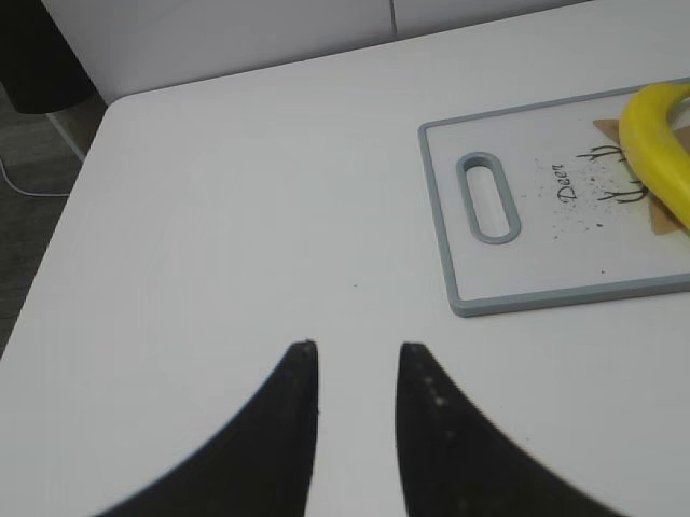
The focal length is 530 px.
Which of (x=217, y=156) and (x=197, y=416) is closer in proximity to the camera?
(x=197, y=416)

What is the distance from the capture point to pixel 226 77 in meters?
0.689

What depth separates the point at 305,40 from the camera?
0.666m

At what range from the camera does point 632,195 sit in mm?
430

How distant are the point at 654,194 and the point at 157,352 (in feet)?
1.344

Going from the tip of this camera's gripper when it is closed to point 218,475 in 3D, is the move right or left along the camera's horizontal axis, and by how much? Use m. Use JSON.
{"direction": "left", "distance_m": 0.019}

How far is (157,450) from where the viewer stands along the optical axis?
374 mm

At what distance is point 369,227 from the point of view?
1.544 feet

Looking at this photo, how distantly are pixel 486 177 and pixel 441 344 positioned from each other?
0.174m

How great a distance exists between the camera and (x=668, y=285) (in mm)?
375

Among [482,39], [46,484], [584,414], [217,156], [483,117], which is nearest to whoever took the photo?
[584,414]

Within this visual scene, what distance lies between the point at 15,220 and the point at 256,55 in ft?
5.078

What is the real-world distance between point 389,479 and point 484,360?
4.05 inches

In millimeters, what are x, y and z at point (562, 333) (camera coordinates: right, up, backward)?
(150, -64, -372)

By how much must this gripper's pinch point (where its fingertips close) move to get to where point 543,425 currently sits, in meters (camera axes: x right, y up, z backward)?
(0.121, -0.083, -0.215)

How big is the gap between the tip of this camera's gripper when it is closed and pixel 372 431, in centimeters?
25.2

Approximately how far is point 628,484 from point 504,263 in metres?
0.167

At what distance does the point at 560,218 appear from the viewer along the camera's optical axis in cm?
43.0

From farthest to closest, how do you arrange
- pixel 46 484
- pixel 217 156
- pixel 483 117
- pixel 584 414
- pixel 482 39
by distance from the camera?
1. pixel 482 39
2. pixel 217 156
3. pixel 483 117
4. pixel 46 484
5. pixel 584 414

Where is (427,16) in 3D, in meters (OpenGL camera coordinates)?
(0.098, 0.276, -0.654)

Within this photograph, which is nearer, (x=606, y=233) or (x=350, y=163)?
(x=606, y=233)

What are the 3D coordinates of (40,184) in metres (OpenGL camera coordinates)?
(-1.109, 0.206, -1.928)

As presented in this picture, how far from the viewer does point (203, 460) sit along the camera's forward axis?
7.4cm

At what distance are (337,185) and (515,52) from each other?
26.7 cm

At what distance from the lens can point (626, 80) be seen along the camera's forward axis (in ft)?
1.744

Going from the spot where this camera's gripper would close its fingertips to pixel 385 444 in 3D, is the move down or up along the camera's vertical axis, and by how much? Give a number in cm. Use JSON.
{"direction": "down", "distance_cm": 10.0}
